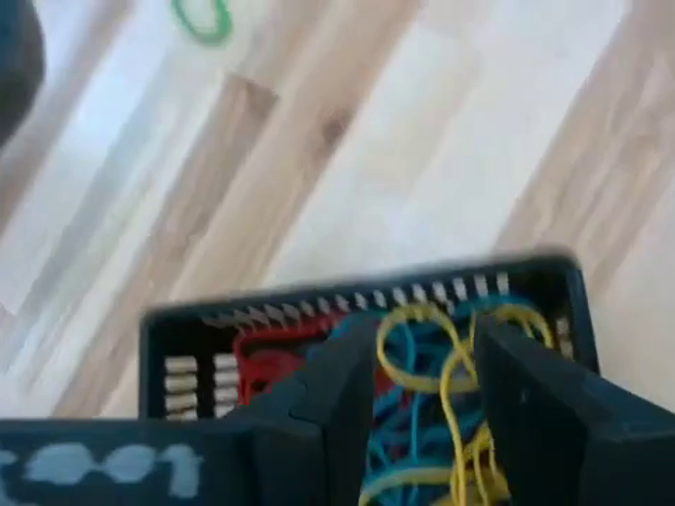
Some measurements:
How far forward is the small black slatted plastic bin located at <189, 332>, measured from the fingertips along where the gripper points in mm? 57 mm
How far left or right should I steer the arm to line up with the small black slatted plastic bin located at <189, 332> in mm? 86 mm to the left
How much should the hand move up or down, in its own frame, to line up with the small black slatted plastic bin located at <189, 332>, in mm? 31 mm down
